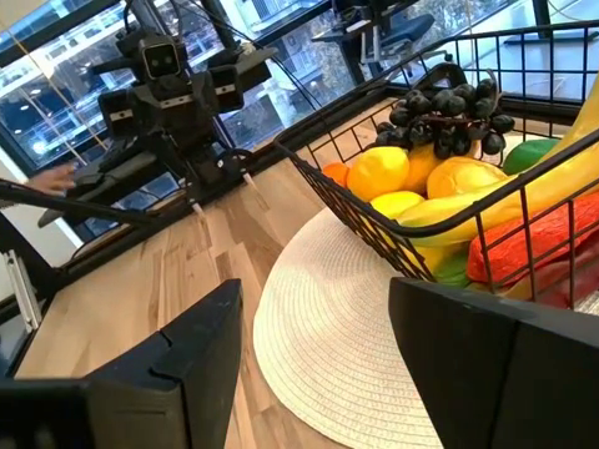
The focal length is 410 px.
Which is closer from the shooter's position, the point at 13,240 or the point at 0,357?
the point at 0,357

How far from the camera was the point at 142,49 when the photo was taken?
0.540 m

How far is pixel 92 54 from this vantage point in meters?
3.289

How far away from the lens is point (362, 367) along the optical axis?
0.985 ft

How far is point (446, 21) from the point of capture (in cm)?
366.0

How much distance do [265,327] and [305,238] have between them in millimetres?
137

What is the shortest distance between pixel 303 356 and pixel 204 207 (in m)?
0.470

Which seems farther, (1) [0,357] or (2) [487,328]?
(1) [0,357]

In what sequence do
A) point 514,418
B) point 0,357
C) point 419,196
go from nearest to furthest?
point 514,418, point 419,196, point 0,357

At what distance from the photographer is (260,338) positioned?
375 mm

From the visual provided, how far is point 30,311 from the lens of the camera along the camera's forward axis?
65.6 centimetres

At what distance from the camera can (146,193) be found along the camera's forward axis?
1.097 metres

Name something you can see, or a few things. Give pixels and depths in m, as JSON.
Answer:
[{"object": "red pepper", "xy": [549, 237], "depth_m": 0.250}]

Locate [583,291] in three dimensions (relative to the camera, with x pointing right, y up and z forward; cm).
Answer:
(17.7, -4.2, 25.9)

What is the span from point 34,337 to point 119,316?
0.641 ft

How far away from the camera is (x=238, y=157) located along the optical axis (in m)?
0.771

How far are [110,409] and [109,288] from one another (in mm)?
668

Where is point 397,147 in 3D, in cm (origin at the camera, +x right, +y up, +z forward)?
(9.4, 7.5, 39.8)
